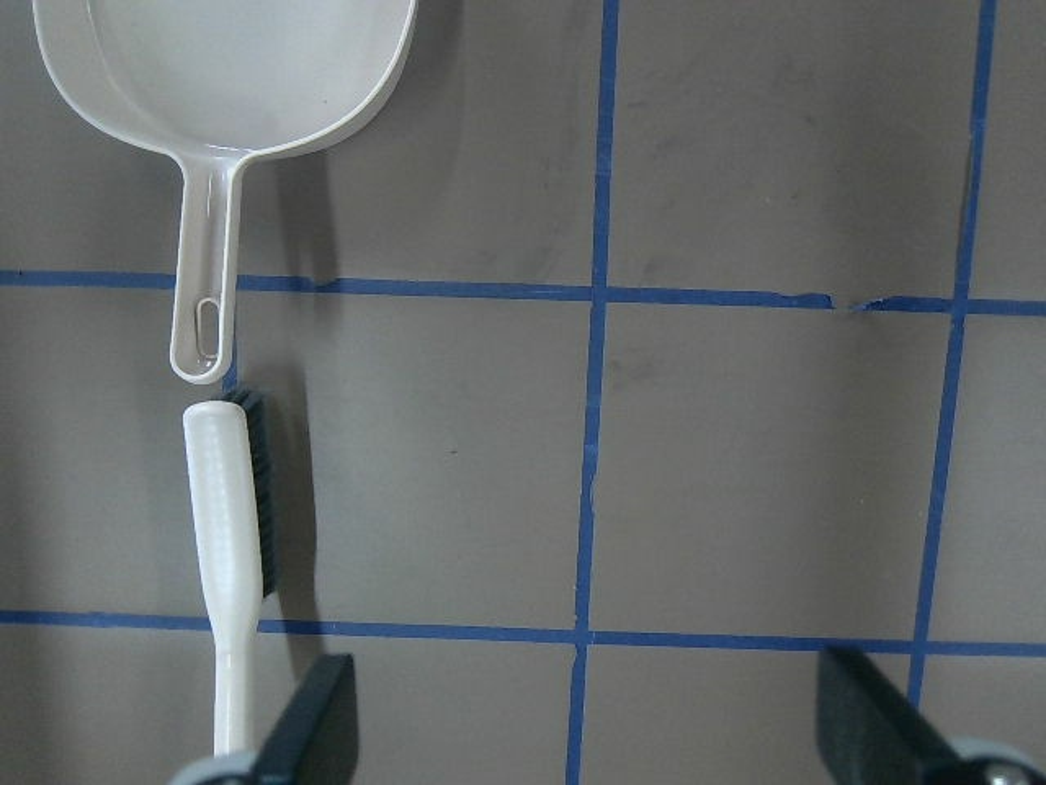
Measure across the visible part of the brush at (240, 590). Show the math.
Actual size: about 19.8 cm
Edges: (222, 399), (252, 713)
Size in the image = sqrt((252 - 222)^2 + (713 - 399)^2) = 315 px
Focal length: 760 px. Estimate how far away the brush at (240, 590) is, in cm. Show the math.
Distance = focal length * actual size / size in the image = 760 * 19.8 / 315 = 47.8 cm
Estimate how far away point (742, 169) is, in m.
0.48
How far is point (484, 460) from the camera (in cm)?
51.2
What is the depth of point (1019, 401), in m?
0.50
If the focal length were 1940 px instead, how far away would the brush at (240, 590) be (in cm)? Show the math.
Distance = focal length * actual size / size in the image = 1940 * 19.8 / 315 = 121.9 cm
